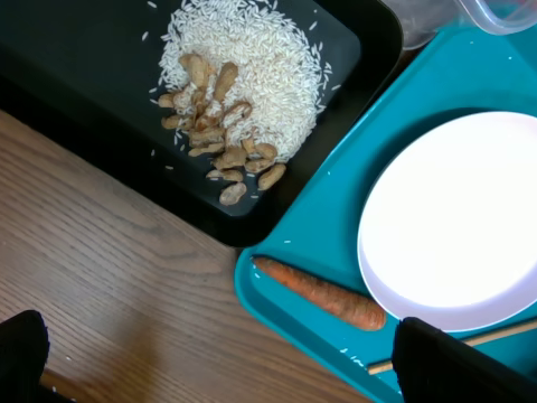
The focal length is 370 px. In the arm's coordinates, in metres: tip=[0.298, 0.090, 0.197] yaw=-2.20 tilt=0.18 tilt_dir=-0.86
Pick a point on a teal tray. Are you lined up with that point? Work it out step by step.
Teal tray: pixel (478, 72)
Where the gripper would land: (210, 175)
Error right in the image ≈ 0.201 m
Error up in the image ≈ 0.081 m
Image right, in the arm's axes = (cos(yaw), sin(yaw)) = (cos(-2.20), sin(-2.20)) = (-0.589, -0.808)
Image up, in the arm's axes = (-sin(yaw), cos(yaw)) = (0.808, -0.589)
Move = error right * image right + error up * image up = 0.201 * (-0.589, -0.808) + 0.081 * (0.808, -0.589) = (-0.053, -0.210) m
Target = tip + move = (0.298, 0.090) + (-0.053, -0.210) = (0.245, -0.120) m
Distance to move = sqrt((-0.053)^2 + (-0.210)^2) = 0.217 m
Lined up (within 0.02 m)? 0.217 >= 0.02, so no
